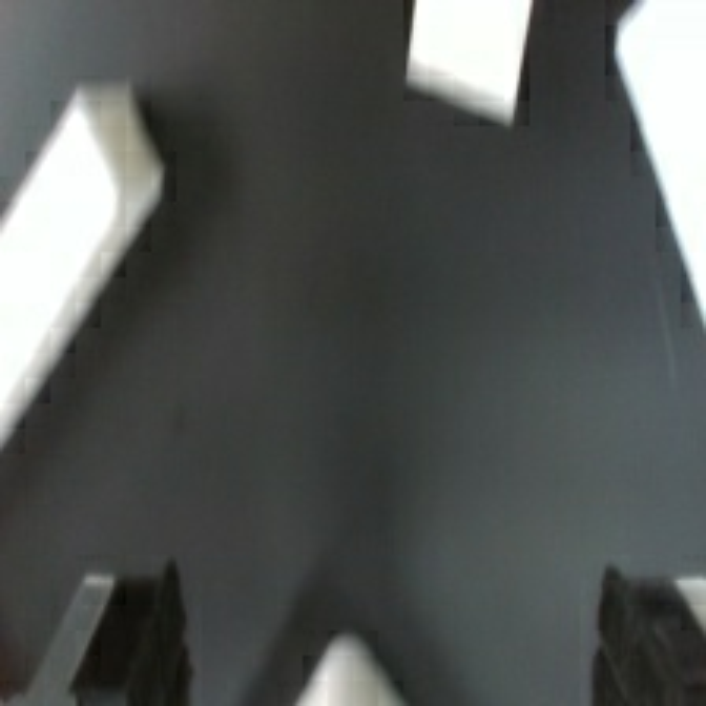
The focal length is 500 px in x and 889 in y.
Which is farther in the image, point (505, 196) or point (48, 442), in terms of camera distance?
point (48, 442)

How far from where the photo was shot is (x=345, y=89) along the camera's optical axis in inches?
6.79

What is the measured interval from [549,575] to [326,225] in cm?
11.5

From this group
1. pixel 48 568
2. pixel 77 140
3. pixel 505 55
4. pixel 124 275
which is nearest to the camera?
pixel 505 55

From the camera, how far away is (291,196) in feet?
0.592

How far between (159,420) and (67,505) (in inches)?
1.84

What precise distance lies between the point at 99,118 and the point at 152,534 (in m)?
0.095

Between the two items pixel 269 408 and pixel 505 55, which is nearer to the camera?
pixel 505 55

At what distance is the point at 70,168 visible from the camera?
168 millimetres

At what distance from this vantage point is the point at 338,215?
0.592ft

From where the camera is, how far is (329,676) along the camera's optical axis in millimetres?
208

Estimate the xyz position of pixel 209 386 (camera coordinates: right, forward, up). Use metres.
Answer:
(-0.058, 0.196, -0.009)

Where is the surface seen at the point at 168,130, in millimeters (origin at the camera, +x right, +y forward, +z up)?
(-68, 180, 44)

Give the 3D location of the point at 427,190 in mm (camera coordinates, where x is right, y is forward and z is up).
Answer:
(24, 176, 31)

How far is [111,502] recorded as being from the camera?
20.7 centimetres

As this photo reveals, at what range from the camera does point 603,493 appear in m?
0.187

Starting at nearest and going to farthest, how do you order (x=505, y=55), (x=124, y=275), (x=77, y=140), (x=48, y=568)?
1. (x=505, y=55)
2. (x=77, y=140)
3. (x=124, y=275)
4. (x=48, y=568)

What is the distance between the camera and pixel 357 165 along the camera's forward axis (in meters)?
0.177

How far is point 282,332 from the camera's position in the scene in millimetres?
190

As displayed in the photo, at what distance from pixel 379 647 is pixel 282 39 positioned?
0.140 metres

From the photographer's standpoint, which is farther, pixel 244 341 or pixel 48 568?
pixel 48 568

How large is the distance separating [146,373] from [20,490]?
0.214ft
